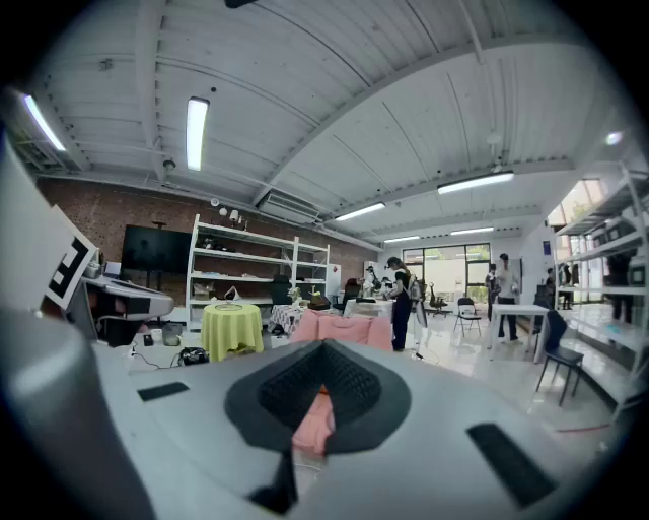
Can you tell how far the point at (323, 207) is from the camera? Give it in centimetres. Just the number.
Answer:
325.2
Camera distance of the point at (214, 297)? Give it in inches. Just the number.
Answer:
86.8
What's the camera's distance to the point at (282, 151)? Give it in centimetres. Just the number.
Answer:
188.8
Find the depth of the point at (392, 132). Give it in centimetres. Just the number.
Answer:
145.4
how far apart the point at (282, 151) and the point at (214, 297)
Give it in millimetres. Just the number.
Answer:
2533
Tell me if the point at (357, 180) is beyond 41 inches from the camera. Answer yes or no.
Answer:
Yes.
